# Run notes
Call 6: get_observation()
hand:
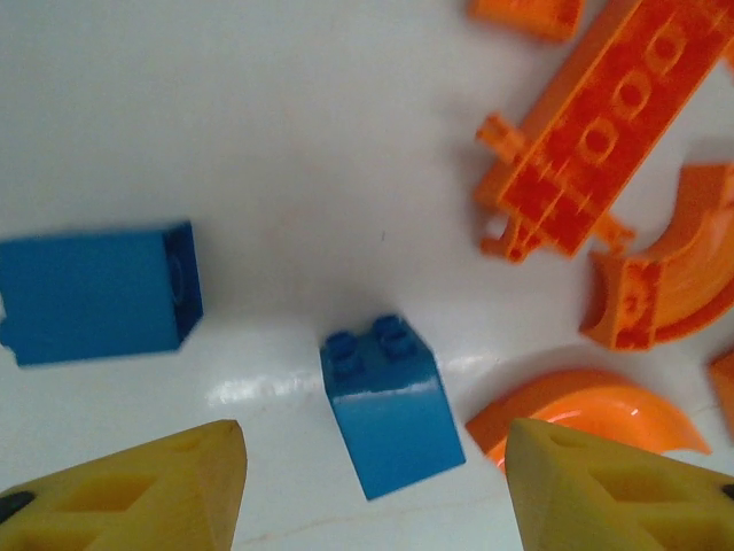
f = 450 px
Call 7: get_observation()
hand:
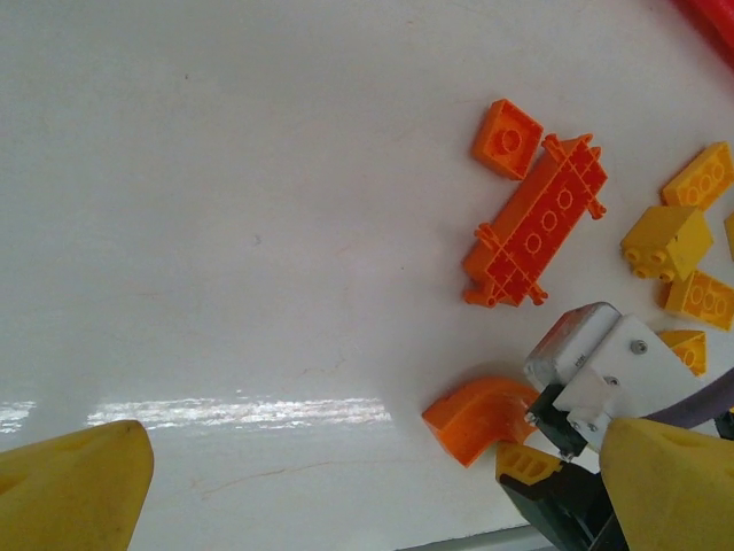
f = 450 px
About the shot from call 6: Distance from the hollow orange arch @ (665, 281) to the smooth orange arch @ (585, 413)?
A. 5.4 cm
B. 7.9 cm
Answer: A
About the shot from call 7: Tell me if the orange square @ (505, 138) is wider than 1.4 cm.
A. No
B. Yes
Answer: B
